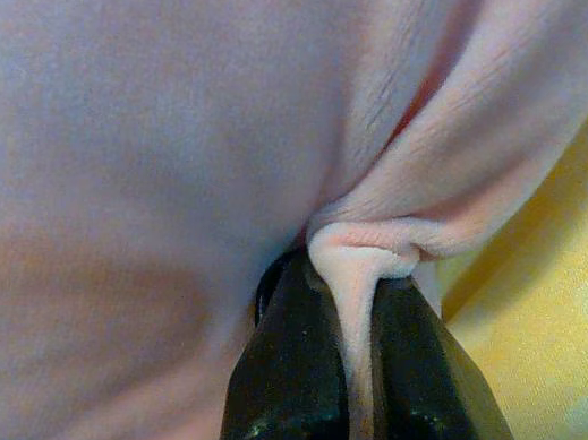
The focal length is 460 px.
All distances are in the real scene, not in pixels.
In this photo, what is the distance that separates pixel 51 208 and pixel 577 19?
0.259 ft

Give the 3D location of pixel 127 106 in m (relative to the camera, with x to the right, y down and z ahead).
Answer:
(-0.022, -0.015, 0.060)

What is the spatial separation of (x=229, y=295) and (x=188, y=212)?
24 millimetres

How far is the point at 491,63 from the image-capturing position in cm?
6.5

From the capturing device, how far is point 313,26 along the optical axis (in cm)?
6.1

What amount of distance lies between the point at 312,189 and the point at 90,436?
2.45 inches

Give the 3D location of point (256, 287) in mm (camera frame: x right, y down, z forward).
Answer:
(-8, 14, 92)

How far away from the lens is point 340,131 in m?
0.072

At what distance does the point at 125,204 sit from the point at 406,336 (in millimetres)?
45

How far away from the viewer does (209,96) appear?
0.202 ft

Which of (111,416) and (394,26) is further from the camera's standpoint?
(111,416)

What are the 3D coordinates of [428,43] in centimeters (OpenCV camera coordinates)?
(1.9, -2.5, 6.5)

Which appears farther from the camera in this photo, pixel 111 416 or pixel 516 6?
pixel 111 416

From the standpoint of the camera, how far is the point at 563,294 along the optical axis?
117 mm

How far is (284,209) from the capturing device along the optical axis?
8.0 centimetres

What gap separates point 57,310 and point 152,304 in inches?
0.58

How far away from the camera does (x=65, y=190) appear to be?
0.062 metres

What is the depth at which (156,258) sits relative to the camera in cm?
7.3

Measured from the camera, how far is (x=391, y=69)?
0.066 m
